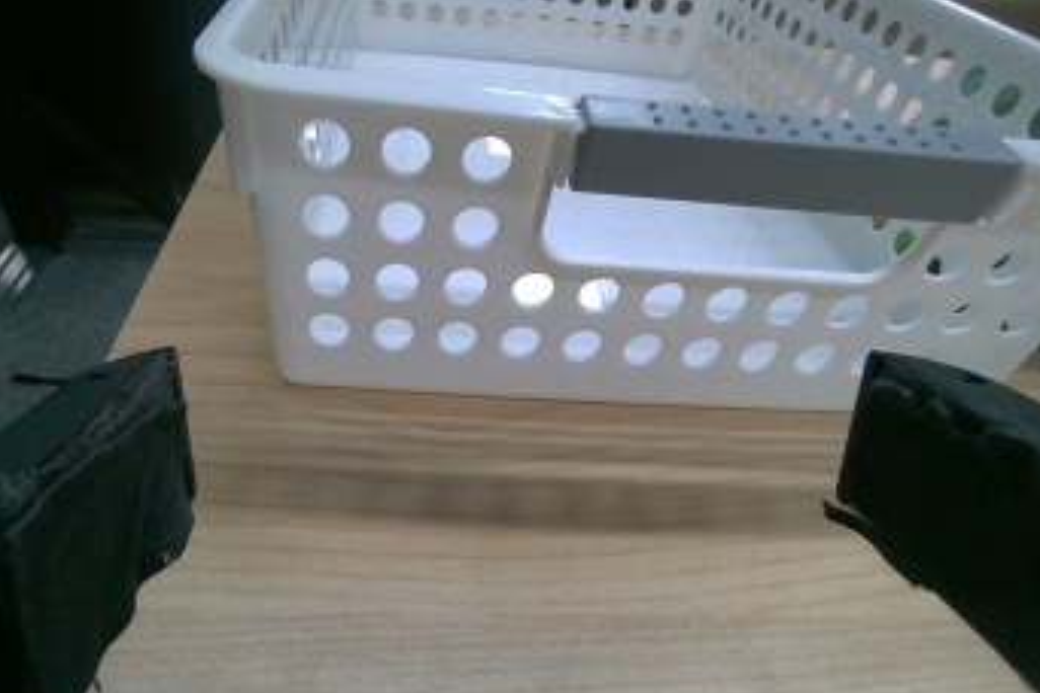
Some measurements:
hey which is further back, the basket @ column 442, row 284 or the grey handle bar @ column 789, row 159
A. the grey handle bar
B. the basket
B.

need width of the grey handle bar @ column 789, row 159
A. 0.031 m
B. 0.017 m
B.

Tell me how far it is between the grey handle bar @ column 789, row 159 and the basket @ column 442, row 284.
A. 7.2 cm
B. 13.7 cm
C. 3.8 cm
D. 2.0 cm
A.

